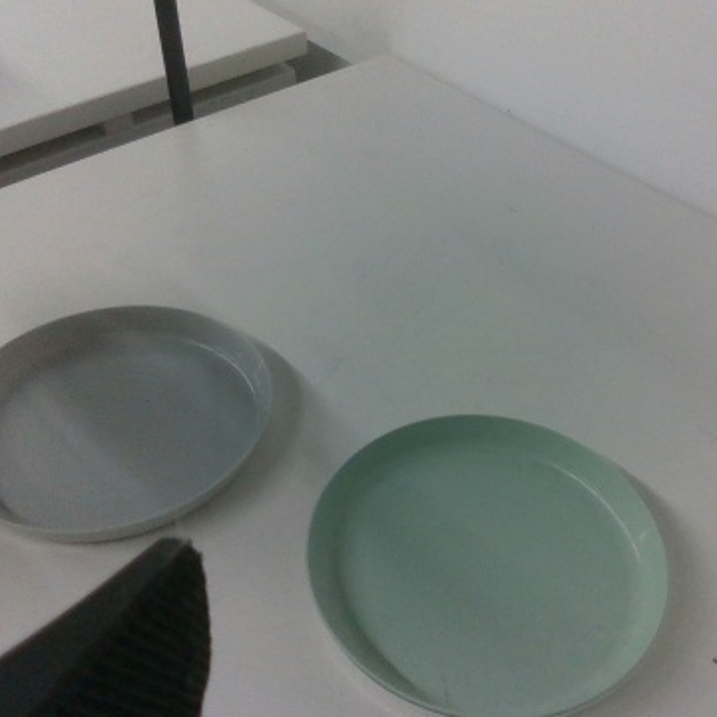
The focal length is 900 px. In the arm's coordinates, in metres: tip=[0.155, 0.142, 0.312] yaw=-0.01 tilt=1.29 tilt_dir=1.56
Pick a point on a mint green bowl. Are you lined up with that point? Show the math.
Mint green bowl: pixel (490, 570)
Where the gripper would land, going straight down: below the image
Offset right in the image ≈ 0.029 m
Offset up in the image ≈ 0.232 m
Image right, in the arm's axes = (cos(yaw), sin(yaw)) = (cos(-0.01), sin(-0.01)) = (1.000, -0.010)
Image up, in the arm's axes = (-sin(yaw), cos(yaw)) = (0.010, 1.000)
Move = offset right * image right + offset up * image up = 0.029 * (1.000, -0.010) + 0.232 * (0.010, 1.000) = (0.031, 0.232) m
Target = tip + move = (0.155, 0.142) + (0.031, 0.232) = (0.186, 0.374) m
Length of the move = sqrt(0.031^2 + 0.232^2) = 0.234 m
Lined up (within 0.02 m)? 0.234 >= 0.02, so no
